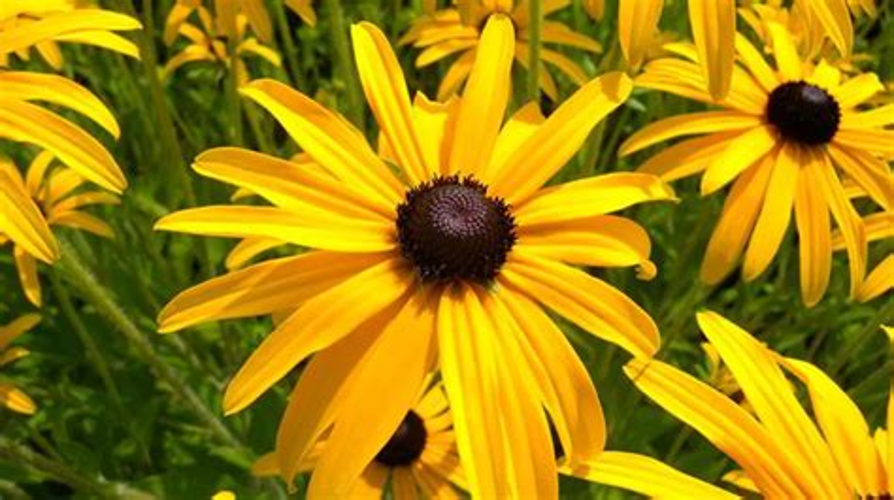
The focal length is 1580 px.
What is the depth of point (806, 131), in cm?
29.8
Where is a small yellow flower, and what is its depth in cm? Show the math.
Position in the image: (397, 455)
Edges: (253, 466), (457, 453)
Size in pixels = √((457 - 253)² + (466 - 453)²) = 204 px
True size ≈ 3.8 cm
Distance = focal length × true size / size in pixels = 1580 × 3.8 / 204 = 29.4 cm
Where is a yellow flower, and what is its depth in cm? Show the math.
Position in the image: (429, 268)
Edges: (157, 227), (651, 321)
Size in pixels = √((651 - 157)² + (321 - 227)²) = 503 px
True size ≈ 7.4 cm
Distance = focal length × true size / size in pixels = 1580 × 7.4 / 503 = 23.2 cm
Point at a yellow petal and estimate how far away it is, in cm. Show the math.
Position in the image: (283, 227)
Edges: (155, 223), (393, 236)
Size in pixels = √((393 - 155)² + (236 - 223)²) = 238 px
True size ≈ 3.4 cm
Distance = focal length × true size / size in pixels = 1580 × 3.4 / 238 = 22.6 cm
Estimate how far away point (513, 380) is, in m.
0.23
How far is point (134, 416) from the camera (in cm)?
36.3
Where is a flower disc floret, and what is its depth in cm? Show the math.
Position in the image: (455, 231)
Edges: (398, 210), (510, 250)
Size in pixels = √((510 - 398)² + (250 - 210)²) = 119 px
True size ≈ 1.7 cm
Distance = focal length × true size / size in pixels = 1580 × 1.7 / 119 = 22.6 cm
